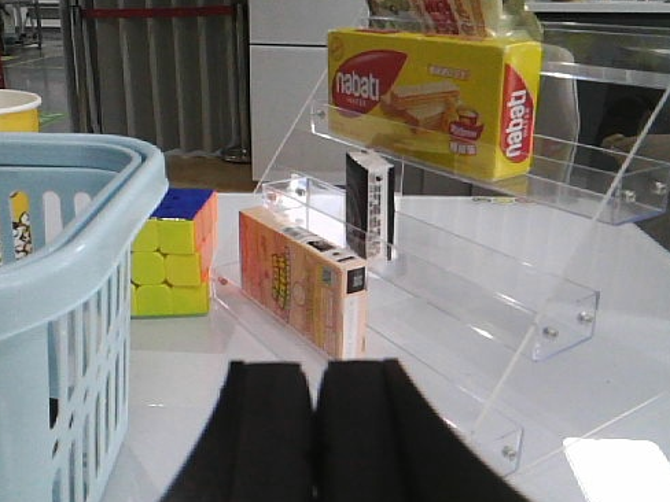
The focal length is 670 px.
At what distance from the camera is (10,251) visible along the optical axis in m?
0.405

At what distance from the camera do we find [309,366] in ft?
1.671

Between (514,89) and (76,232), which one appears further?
(514,89)

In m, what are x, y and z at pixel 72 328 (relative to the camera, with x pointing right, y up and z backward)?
(-0.112, -0.033, -0.286)

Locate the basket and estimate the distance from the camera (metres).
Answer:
(6, 273), 0.211 metres

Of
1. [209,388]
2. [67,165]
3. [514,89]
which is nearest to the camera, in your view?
[67,165]

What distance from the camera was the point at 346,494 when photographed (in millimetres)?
82

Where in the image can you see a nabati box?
(430, 95)

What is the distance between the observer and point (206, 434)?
92mm

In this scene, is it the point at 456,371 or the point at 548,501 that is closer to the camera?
the point at 548,501

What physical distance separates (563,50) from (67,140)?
32.7cm

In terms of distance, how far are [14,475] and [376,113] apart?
1.263ft

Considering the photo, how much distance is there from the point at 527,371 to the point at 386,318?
12.5 cm

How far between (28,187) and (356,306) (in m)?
0.232

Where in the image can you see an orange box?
(298,279)

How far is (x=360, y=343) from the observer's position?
50.4 cm

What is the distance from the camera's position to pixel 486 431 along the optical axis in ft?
1.477

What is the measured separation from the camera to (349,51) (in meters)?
0.555

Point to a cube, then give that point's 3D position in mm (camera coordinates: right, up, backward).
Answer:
(176,258), at (-132, -6, -557)

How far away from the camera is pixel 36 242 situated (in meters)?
0.403

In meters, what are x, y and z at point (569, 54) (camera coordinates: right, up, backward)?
(0.158, 0.133, -0.464)
